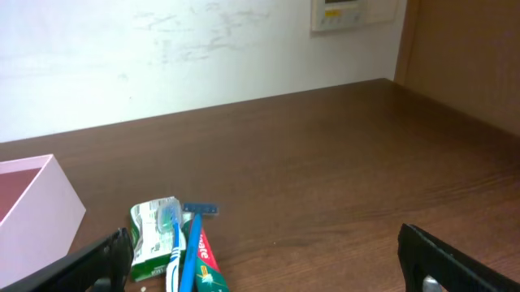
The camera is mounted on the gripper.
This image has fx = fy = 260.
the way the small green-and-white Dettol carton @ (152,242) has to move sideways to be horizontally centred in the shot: right.
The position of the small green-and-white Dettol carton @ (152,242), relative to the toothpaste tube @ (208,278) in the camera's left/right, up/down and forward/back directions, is 6.1 centimetres left, 2.5 centimetres up and 2.2 centimetres forward.
